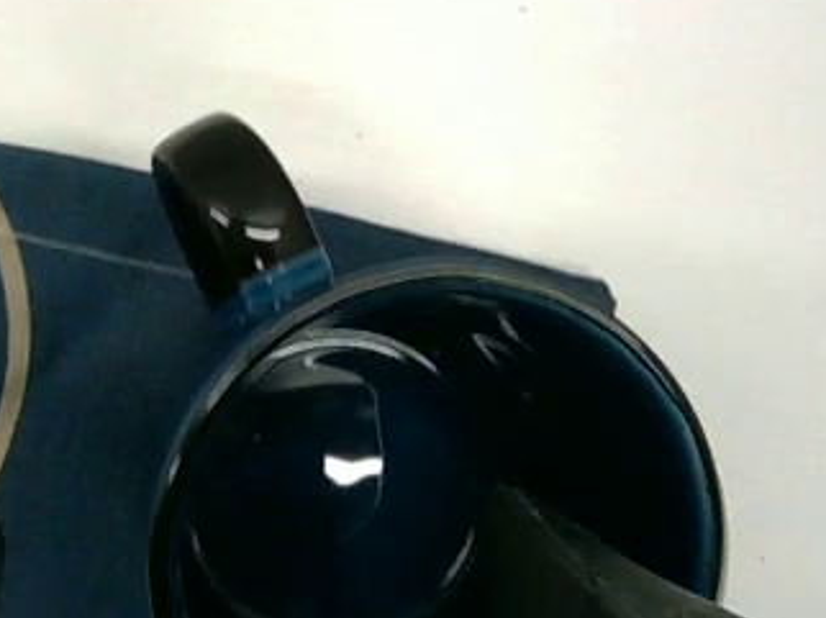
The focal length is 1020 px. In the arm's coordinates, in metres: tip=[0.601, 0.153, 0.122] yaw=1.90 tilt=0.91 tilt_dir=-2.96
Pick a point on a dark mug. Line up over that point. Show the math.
Dark mug: pixel (337, 460)
Spot straight below the gripper: (200, 480)
Error right in the picture: about 0.030 m
Error up in the picture: about 0.004 m
Picture right, in the arm's axes = (cos(yaw), sin(yaw)) = (cos(1.90), sin(1.90)) = (-0.323, 0.946)
Picture up, in the arm's axes = (-sin(yaw), cos(yaw)) = (-0.946, -0.323)
Move = error right * picture right + error up * picture up = 0.030 * (-0.323, 0.946) + 0.004 * (-0.946, -0.323) = (-0.013, 0.027) m
Target = tip + move = (0.601, 0.153) + (-0.013, 0.027) = (0.588, 0.180) m
Length of the move = sqrt((-0.013)^2 + 0.027^2) = 0.030 m
Lined up to begin with (within 0.02 m)? 0.030 >= 0.02, so no
